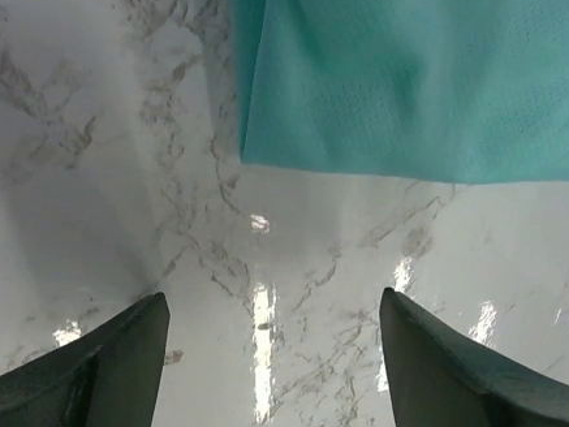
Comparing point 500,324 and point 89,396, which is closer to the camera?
point 89,396

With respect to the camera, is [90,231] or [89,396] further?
[90,231]

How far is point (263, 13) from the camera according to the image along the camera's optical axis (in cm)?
11.8

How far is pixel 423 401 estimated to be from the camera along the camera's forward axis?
106 mm

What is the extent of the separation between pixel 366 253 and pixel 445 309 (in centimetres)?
5.2

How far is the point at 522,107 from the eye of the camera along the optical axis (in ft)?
0.444

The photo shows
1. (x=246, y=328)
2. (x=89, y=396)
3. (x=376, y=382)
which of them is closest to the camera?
(x=89, y=396)

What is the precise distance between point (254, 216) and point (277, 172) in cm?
1.5

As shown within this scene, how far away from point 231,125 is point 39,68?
4.6 centimetres

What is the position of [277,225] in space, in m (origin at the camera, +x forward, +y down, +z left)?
(0.154, 0.004, 0.002)

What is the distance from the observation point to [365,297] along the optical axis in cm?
18.1

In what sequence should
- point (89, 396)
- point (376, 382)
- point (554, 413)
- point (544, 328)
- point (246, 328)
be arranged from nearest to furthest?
point (554, 413)
point (89, 396)
point (246, 328)
point (376, 382)
point (544, 328)

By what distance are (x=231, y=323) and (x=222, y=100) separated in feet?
0.244

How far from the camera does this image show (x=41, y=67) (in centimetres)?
11.3

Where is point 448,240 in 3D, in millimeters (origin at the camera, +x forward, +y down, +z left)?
(181, 10, -58)

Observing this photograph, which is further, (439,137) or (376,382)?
(376,382)

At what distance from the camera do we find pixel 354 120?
12.9cm

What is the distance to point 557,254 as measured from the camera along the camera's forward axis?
20.5 centimetres

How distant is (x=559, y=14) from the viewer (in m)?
0.120

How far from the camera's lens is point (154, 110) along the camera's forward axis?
0.412ft

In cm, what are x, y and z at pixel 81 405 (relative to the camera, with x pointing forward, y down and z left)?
(8.3, 3.2, 3.4)

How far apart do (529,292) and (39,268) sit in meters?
0.185

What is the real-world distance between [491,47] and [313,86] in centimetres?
4.3
